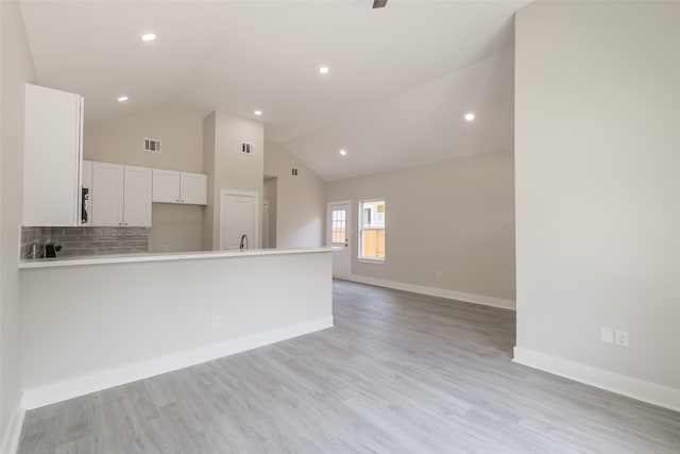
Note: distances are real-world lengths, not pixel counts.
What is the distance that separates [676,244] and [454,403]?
6.53 feet

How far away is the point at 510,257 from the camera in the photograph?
5070 millimetres

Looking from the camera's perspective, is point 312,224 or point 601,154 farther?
point 312,224

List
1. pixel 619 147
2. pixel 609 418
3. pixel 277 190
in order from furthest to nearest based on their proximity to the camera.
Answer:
pixel 277 190, pixel 619 147, pixel 609 418

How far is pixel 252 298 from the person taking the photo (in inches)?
131

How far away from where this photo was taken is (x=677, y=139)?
2.23m

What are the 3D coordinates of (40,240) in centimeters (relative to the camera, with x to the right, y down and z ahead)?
(-309, 14, 317)

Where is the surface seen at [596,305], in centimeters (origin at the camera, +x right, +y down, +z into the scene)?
(213, 65, 254)

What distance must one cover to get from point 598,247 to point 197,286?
11.7 ft

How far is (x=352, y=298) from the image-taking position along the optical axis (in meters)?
5.76

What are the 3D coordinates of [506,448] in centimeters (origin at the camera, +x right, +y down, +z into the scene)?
(96, 128, 178)

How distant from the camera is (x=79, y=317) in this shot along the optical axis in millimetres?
2355

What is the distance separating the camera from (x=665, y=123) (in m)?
2.27

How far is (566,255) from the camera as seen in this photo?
271 cm

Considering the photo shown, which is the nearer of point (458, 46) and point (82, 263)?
point (82, 263)

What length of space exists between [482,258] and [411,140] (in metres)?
2.51

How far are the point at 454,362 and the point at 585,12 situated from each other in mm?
3304

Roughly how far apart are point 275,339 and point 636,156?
3.69 m

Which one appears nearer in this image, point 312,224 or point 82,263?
point 82,263

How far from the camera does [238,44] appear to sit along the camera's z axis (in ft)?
11.0

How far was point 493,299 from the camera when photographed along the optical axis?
17.2 ft

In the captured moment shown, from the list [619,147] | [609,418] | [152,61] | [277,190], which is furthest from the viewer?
[277,190]

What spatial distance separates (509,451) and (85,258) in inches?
126
